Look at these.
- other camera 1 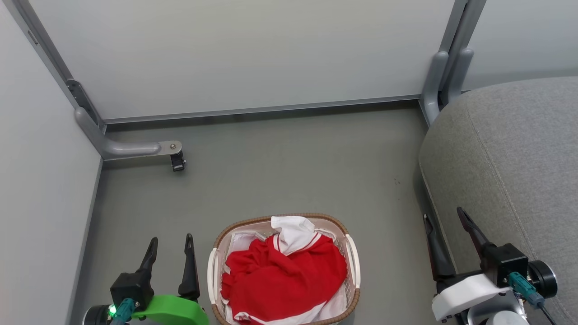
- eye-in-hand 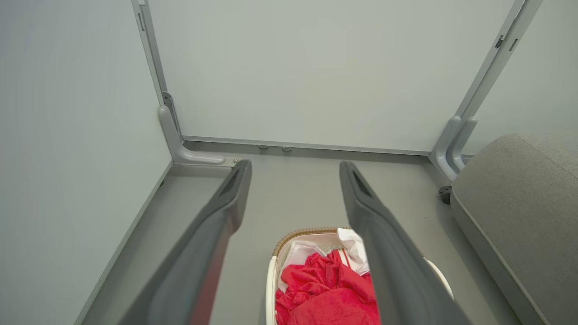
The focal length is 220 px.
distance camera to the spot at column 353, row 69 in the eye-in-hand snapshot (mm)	650
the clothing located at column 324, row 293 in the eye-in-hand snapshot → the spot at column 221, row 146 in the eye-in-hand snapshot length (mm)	671
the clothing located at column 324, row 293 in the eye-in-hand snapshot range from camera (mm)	353
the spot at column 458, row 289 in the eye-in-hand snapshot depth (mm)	511
